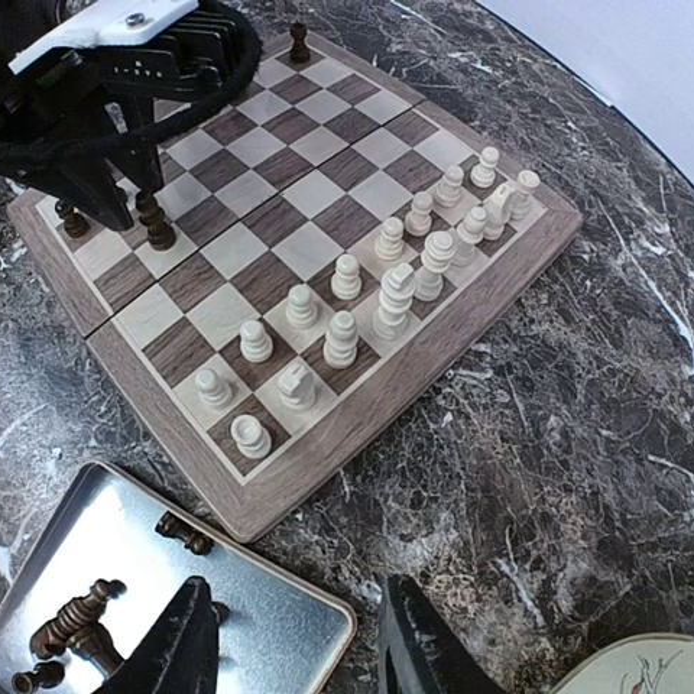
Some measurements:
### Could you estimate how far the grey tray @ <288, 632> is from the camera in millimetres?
223 mm.

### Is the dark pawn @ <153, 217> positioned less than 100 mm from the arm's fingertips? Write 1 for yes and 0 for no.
0

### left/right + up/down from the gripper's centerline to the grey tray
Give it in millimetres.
Left: 5 mm, down: 139 mm.

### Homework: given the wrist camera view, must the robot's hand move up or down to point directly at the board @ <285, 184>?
Up.

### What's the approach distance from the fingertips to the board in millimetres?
251 mm.

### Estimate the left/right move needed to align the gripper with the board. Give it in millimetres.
Left: 8 mm.

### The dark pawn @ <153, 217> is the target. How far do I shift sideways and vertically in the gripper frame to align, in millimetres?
Left: 83 mm, up: 38 mm.

